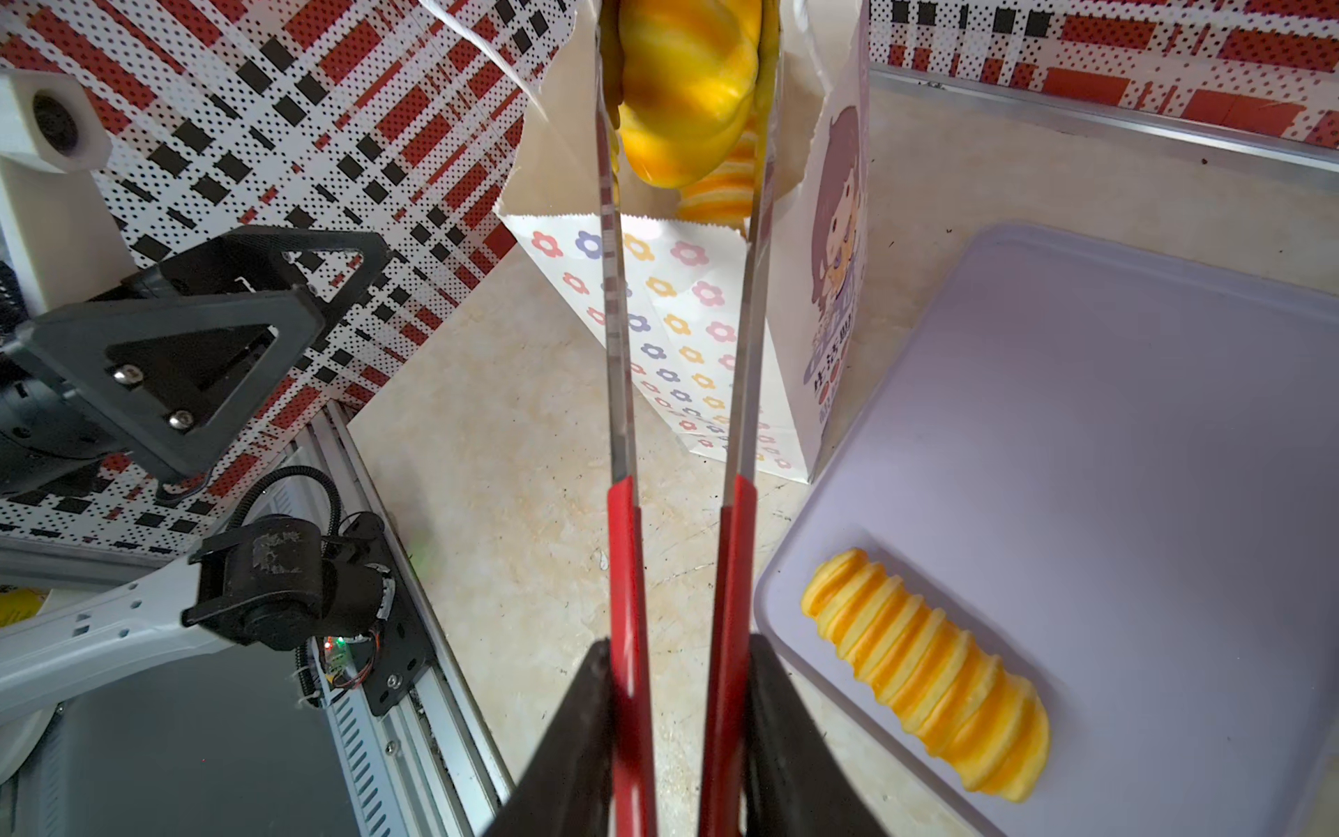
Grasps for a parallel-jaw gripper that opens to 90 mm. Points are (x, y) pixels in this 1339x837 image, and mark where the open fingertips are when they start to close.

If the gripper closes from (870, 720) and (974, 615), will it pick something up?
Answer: Yes

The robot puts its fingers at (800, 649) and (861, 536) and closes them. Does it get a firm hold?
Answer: No

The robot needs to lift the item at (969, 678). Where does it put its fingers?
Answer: [[873, 720], [955, 603]]

